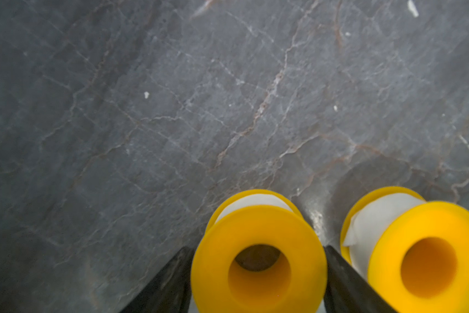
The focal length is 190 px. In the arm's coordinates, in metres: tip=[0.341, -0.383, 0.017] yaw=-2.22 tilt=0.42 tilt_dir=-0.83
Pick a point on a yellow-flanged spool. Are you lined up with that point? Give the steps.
Yellow-flanged spool: pixel (300, 269)
Spot straight below the gripper: (254, 246)
Offset right in the image ≈ 0.016 m
Offset up in the image ≈ 0.007 m, ignoring height (the point only appears below the landing spot because of the viewpoint)
Image right, in the arm's axes = (cos(yaw), sin(yaw)) = (cos(-2.22), sin(-2.22)) = (-0.605, -0.797)
Image up, in the arm's axes = (-sin(yaw), cos(yaw)) = (0.797, -0.605)
Move = offset right · image right + offset up · image up = 0.016 · (-0.605, -0.797) + 0.007 · (0.797, -0.605) = (-0.004, -0.017) m
Goal = tip + move = (0.341, -0.383) + (-0.004, -0.017) = (0.337, -0.400) m
Length of the move = √((-0.004)² + (-0.017)²) = 0.017 m
Lined up (within 0.02 m)? 0.017 < 0.02, so yes
